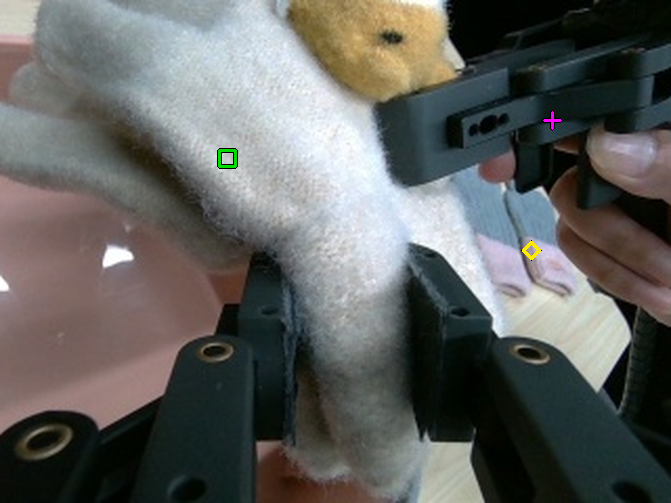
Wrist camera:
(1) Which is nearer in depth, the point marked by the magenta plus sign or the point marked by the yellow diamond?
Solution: the point marked by the magenta plus sign
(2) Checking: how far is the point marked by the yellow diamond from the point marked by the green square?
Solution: 0.490 m
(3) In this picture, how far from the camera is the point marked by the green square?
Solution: 0.084 m
